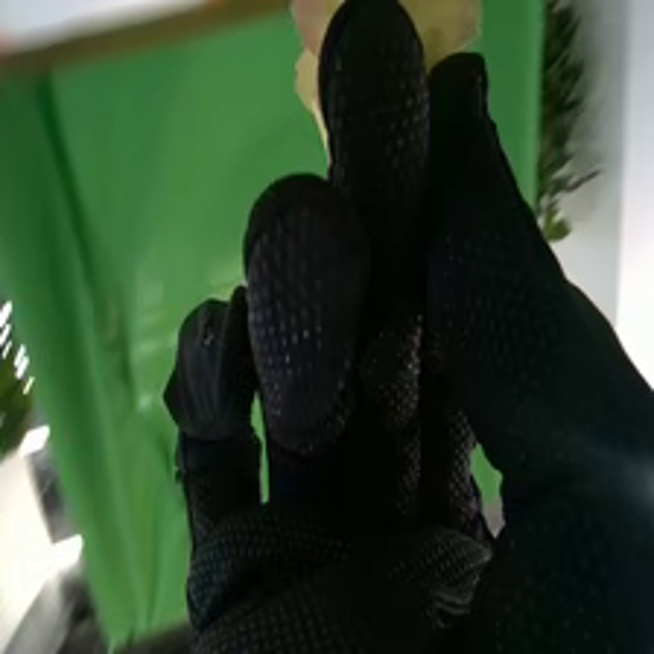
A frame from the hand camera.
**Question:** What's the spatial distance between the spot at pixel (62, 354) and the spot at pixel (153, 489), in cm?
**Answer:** 39.4 cm

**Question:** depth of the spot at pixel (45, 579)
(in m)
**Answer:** 2.401 m

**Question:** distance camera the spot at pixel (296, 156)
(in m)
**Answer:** 1.166 m

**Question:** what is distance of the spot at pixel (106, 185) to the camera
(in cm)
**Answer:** 108.0 cm

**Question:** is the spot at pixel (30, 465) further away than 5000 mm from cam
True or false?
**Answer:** false

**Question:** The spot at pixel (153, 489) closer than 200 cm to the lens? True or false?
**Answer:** true

